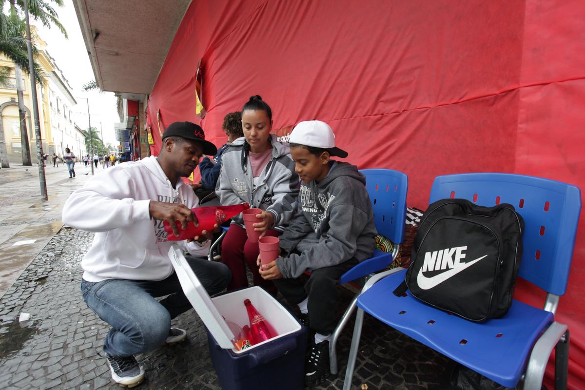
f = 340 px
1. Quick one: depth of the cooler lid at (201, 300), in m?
about 1.035 m
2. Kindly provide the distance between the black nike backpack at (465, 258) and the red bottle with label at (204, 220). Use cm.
about 91.7 cm
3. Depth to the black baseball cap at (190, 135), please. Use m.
about 1.445 m
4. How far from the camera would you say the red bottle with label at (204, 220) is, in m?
about 1.307 m
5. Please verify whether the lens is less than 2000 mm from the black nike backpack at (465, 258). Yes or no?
yes
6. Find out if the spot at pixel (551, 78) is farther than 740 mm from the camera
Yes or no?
yes
